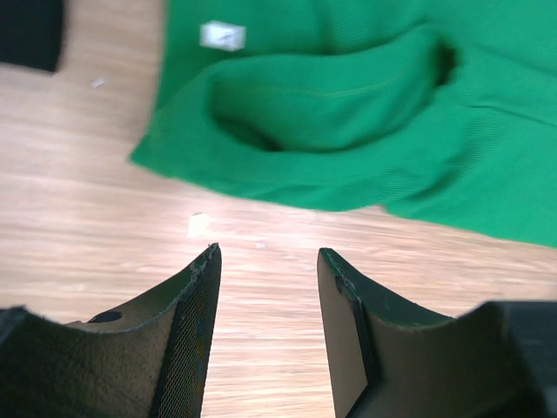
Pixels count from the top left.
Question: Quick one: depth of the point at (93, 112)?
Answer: 18.5 centimeters

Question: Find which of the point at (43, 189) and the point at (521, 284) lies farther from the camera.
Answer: the point at (521, 284)

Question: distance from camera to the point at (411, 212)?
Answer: 24.5 centimeters

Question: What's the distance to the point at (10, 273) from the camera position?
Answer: 20.6 centimeters

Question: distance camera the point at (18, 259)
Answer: 20.4 centimeters

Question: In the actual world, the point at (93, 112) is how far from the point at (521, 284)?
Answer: 38.9 centimeters

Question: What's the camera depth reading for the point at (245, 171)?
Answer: 18.7 centimeters

